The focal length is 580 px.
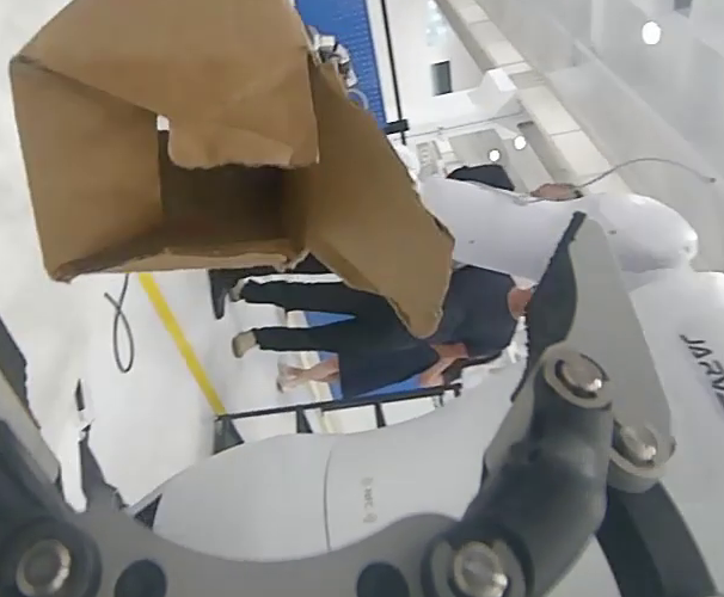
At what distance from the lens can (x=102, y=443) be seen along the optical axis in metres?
1.63

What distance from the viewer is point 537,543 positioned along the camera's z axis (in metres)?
0.07

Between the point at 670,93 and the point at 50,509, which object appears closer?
the point at 50,509

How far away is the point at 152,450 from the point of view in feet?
6.40

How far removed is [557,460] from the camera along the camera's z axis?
79 millimetres

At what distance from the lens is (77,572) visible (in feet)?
0.20

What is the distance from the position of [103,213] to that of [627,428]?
0.492 ft

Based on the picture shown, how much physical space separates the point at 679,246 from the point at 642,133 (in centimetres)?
499.6

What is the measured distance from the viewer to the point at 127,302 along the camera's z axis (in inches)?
74.59

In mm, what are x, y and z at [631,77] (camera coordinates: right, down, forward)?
(2299, -1870, 4939)

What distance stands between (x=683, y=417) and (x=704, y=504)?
0.175 ft

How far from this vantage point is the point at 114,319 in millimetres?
1781

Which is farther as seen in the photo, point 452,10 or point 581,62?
point 452,10

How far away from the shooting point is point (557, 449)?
3.20 inches

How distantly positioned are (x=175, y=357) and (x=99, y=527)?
2.29 meters

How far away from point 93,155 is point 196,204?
0.150ft

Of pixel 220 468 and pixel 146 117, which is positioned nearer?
pixel 146 117

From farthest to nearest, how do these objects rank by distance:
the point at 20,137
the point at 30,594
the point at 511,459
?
1. the point at 20,137
2. the point at 511,459
3. the point at 30,594

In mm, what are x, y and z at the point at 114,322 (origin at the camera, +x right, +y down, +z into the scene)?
(-789, 89, 1780)

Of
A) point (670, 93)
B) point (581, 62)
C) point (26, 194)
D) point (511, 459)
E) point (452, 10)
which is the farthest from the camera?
point (452, 10)

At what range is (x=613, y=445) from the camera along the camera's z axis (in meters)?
0.09

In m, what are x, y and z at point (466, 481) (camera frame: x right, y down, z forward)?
(0.080, 0.142, 0.500)

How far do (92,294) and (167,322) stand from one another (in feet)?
5.77
